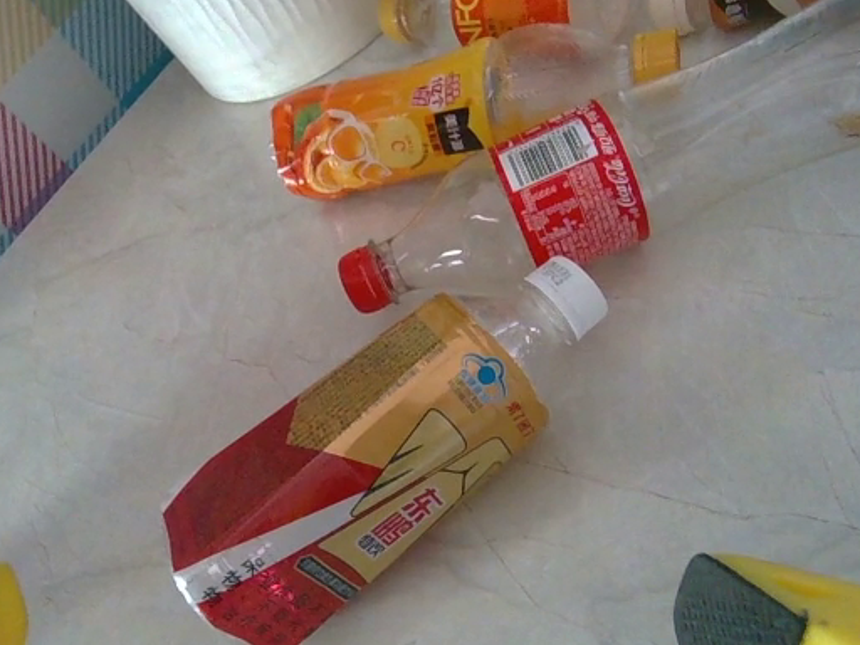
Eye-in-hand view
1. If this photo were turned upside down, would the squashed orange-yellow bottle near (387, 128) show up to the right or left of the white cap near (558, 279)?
right
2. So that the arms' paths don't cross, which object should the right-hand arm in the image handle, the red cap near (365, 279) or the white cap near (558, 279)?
the white cap
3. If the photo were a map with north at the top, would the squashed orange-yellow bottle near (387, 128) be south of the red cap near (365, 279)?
no
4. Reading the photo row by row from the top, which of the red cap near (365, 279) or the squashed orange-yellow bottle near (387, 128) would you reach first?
the squashed orange-yellow bottle
